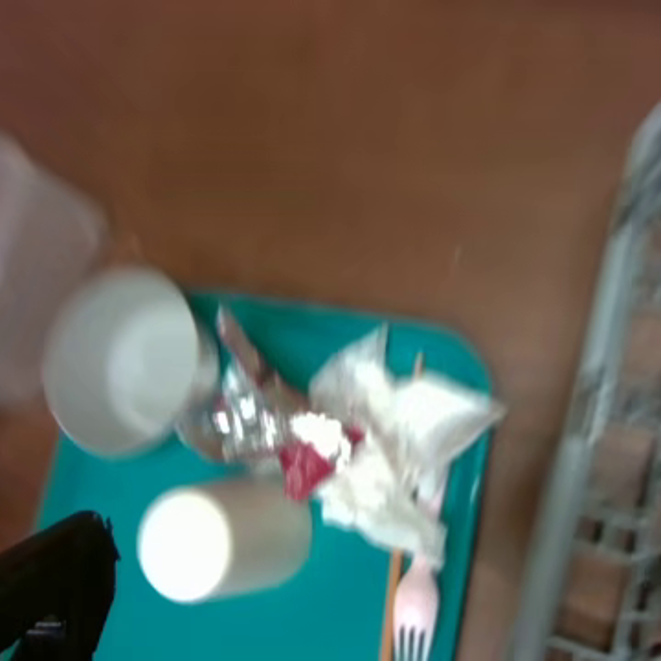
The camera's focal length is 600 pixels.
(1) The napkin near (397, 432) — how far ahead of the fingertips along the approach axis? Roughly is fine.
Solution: approx. 22 cm
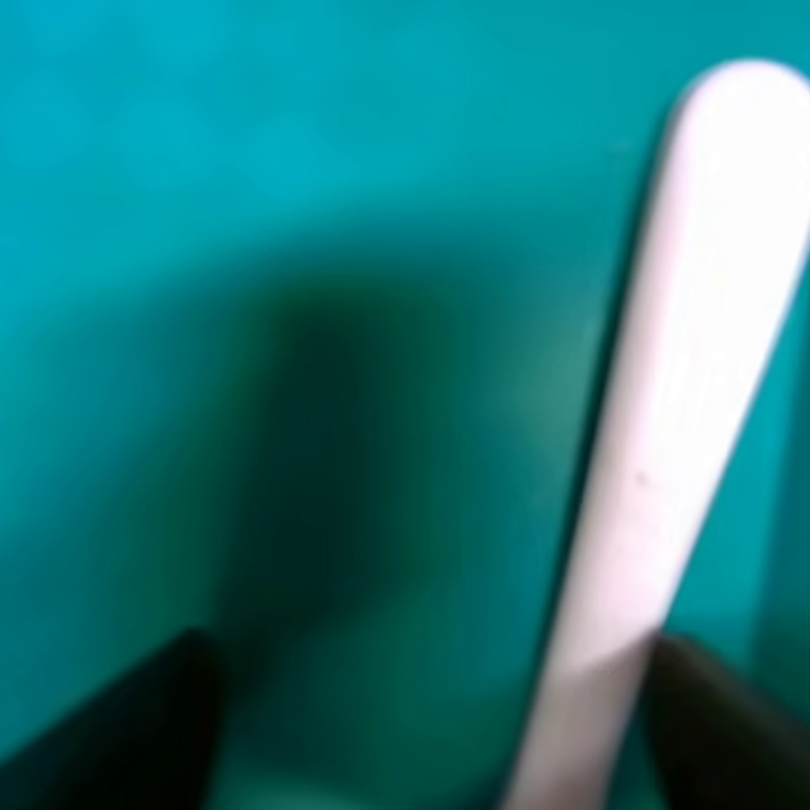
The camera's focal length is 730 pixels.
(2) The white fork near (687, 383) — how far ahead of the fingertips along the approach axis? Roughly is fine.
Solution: approx. 2 cm
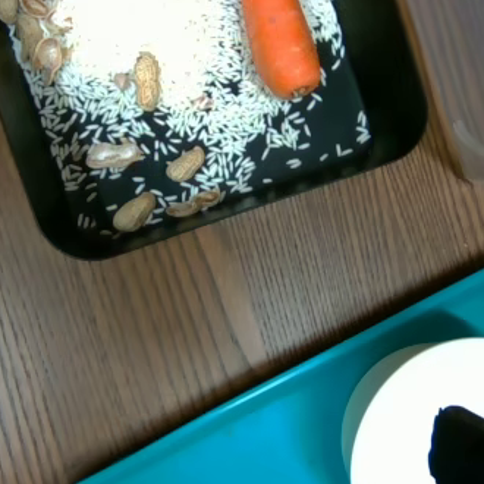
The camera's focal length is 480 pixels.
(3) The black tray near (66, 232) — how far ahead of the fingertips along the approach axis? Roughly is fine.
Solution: approx. 14 cm
